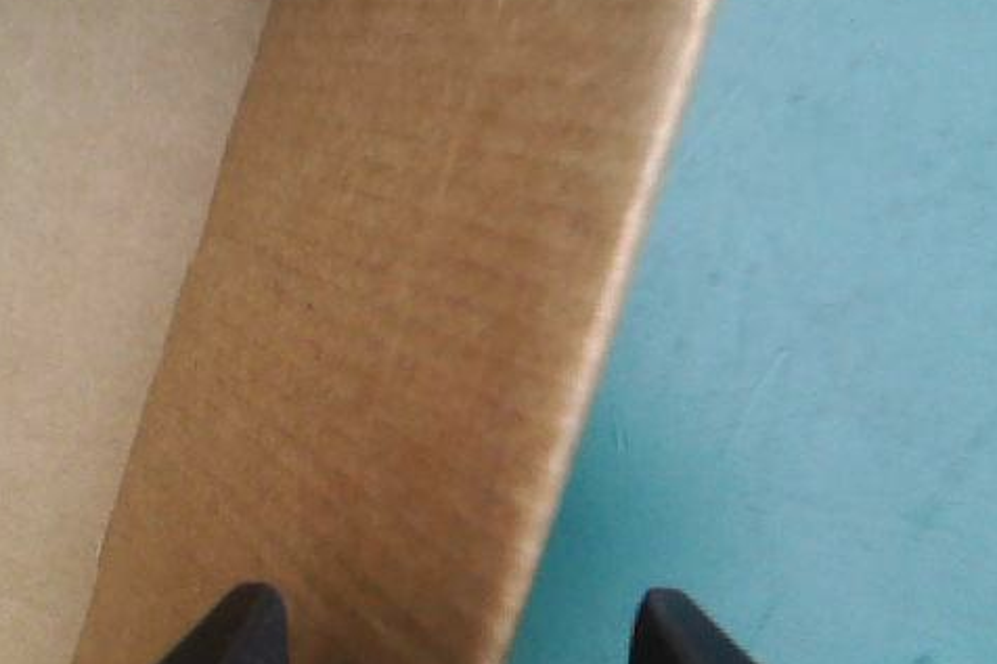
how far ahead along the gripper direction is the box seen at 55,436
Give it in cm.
9.2 centimeters from the fingertips.
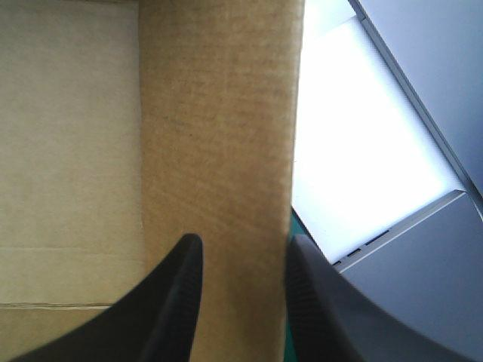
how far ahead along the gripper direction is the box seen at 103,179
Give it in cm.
10.4 centimeters from the fingertips.
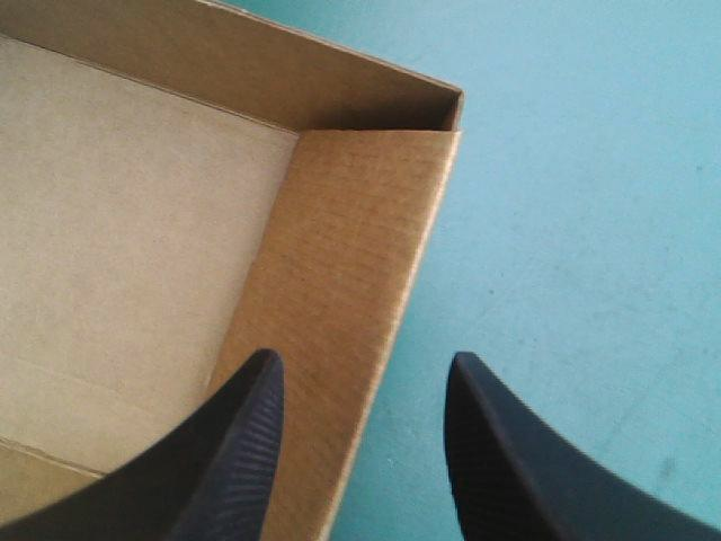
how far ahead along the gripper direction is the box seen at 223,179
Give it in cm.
14.5 centimeters from the fingertips.
